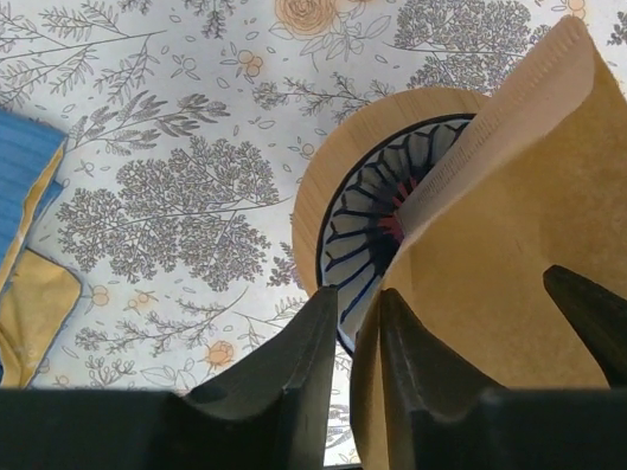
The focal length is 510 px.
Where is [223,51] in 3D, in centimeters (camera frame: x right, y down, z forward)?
(-5.8, -12.0, 33.8)

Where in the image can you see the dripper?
(353, 238)

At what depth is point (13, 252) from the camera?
0.34 meters

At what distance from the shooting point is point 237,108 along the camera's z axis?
0.34 metres

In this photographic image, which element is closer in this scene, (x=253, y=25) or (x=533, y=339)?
(x=533, y=339)

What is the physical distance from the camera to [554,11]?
32.0 cm

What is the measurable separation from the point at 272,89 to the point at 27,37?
0.16 metres

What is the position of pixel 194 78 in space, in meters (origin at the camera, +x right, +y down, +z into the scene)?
(-0.077, -0.103, 0.343)

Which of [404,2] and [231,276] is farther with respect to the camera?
[231,276]

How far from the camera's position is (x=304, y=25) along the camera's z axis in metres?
0.33

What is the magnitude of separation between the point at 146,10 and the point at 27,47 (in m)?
0.08

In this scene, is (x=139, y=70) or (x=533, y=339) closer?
(x=533, y=339)

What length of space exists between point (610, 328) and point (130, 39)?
33.2 cm

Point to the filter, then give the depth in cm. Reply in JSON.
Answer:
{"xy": [562, 213], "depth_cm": 11.8}

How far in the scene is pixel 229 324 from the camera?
376mm

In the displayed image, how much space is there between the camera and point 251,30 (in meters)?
0.33

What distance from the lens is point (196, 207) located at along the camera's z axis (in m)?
0.36

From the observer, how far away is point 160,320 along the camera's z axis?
0.38m

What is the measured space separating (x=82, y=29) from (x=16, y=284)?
179 millimetres
